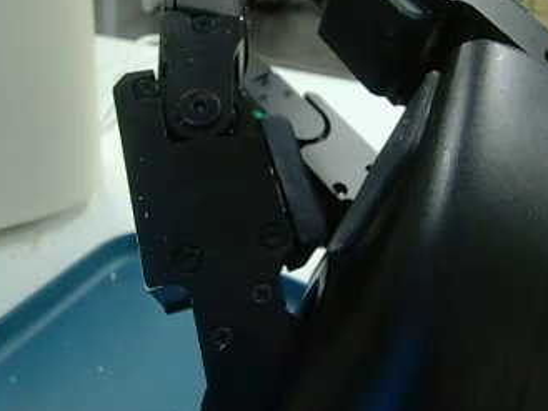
How far does point (29, 80) lie from the point of view of this shot? Answer: 24.7 cm
Measured from the camera, is point (92, 292) farther than point (472, 400)? Reply YES or NO. Answer: YES
Judging from the image, how far is point (472, 400) from point (29, 80)? Answer: 24.9 cm
How far off is point (30, 310) from whoever took this picture? Answer: 23.7 cm
Give me the direct distance from point (105, 213) to point (30, 310). Answer: 8.8 cm
What's the z-distance of point (52, 74) from the camera? Answer: 25.0 cm
